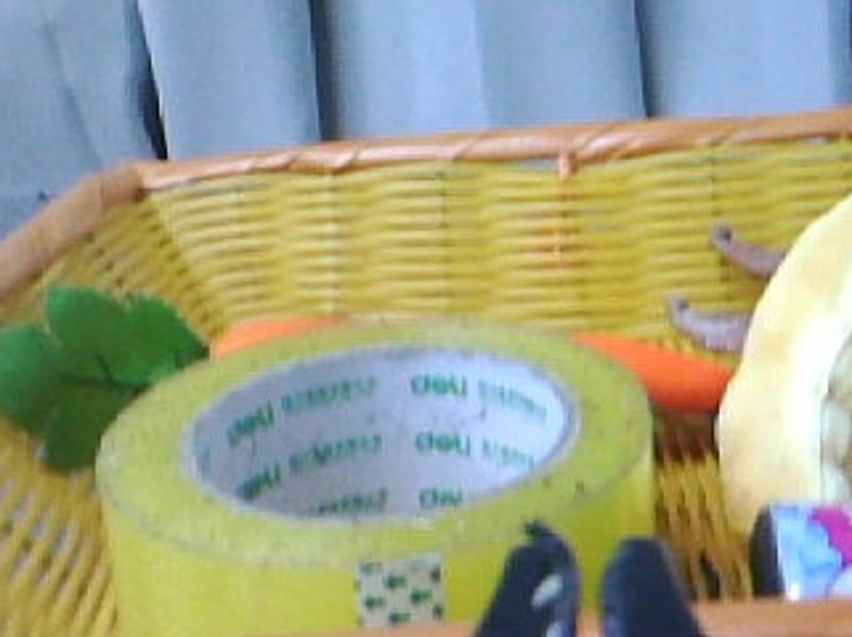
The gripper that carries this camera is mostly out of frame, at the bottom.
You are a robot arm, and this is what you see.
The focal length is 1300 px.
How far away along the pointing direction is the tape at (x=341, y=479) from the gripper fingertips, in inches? 7.0 inches
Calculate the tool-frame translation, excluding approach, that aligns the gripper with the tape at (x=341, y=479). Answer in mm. left 54 millimetres, down 84 millimetres
